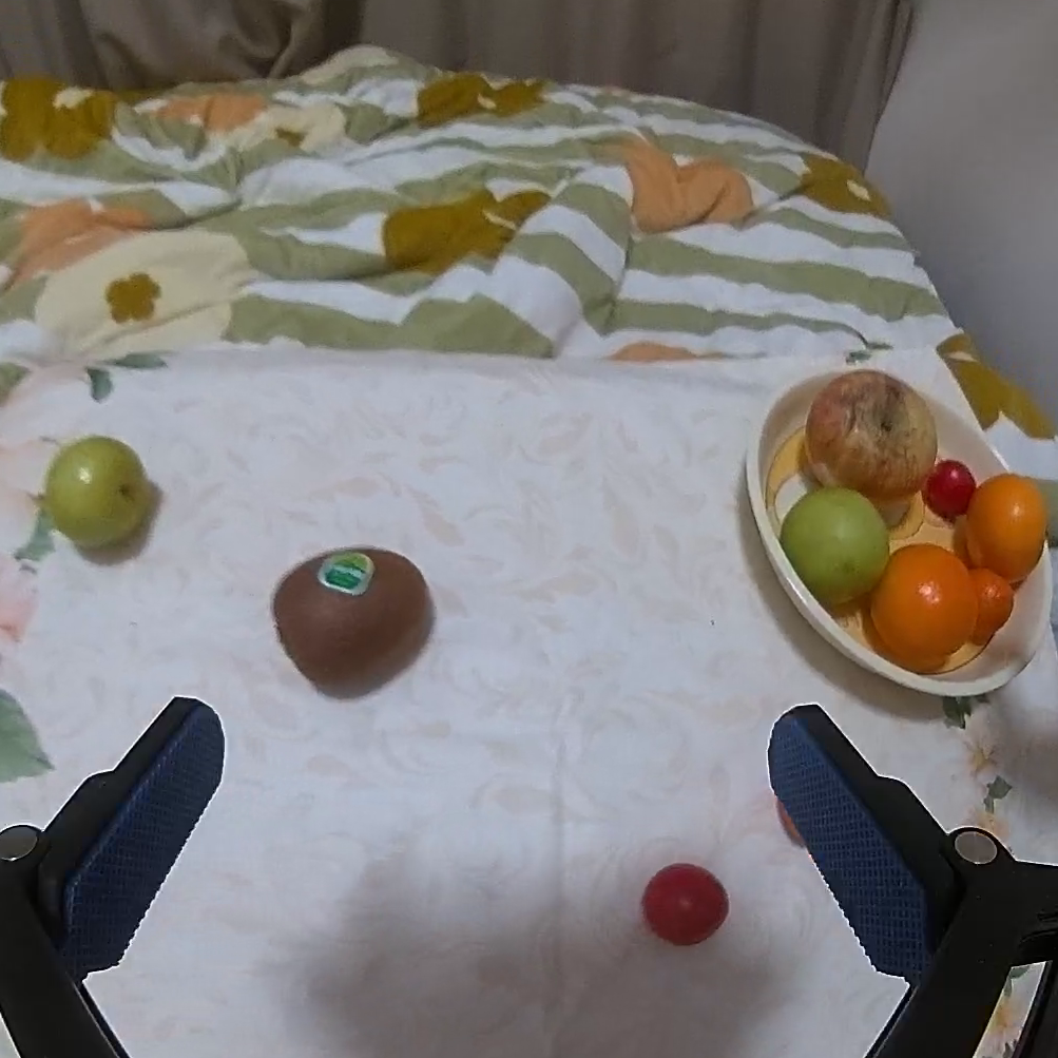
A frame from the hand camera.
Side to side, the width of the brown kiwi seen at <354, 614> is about 2.5 inches.
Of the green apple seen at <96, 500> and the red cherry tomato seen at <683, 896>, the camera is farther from the green apple.
